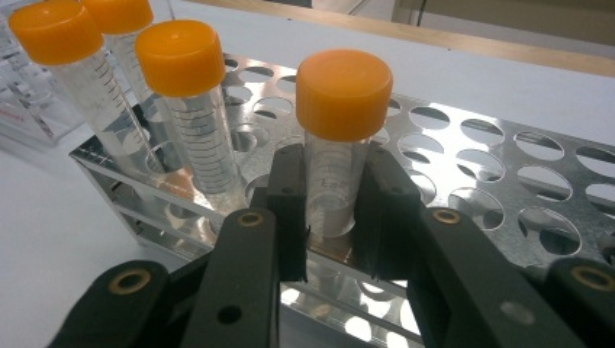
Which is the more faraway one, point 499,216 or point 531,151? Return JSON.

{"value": "point 531,151"}

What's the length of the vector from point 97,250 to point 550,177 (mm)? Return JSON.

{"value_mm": 229}

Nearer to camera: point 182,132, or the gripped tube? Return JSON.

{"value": "gripped tube"}

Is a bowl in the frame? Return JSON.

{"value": false}

